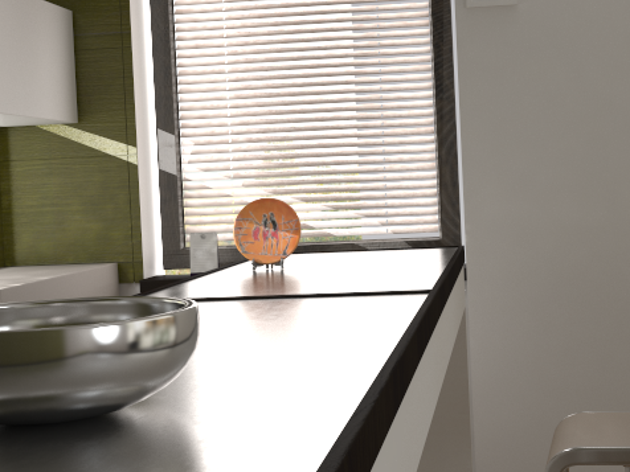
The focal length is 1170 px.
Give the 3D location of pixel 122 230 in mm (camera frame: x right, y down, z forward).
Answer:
(-742, -22, 4585)

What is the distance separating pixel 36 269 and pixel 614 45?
89.6 inches

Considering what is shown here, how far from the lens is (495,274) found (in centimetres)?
426

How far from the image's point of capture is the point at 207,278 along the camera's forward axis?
9.73ft

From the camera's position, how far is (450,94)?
178 inches

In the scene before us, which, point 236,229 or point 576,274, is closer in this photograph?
point 236,229

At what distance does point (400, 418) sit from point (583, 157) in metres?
2.89

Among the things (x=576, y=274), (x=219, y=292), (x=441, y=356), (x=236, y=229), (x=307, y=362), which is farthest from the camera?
(x=576, y=274)

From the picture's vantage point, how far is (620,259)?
4181 mm

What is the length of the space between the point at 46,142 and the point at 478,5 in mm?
1745

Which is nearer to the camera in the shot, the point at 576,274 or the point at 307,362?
the point at 307,362

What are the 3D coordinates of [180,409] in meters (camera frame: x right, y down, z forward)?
(-0.14, 0.18, 1.22)

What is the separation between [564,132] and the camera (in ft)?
13.7

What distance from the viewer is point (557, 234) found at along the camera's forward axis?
4210 millimetres

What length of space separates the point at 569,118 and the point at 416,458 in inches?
107

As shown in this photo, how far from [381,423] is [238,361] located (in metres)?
0.35

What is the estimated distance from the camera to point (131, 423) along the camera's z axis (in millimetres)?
1156

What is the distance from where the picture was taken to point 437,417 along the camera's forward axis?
12.4ft

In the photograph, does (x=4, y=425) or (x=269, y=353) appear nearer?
(x=4, y=425)

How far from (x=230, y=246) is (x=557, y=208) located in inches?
51.7

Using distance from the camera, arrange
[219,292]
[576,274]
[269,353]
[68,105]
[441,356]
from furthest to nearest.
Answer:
1. [68,105]
2. [576,274]
3. [219,292]
4. [441,356]
5. [269,353]

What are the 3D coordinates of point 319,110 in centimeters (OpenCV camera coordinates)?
(2, -50, 463)

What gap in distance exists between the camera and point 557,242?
4214 millimetres
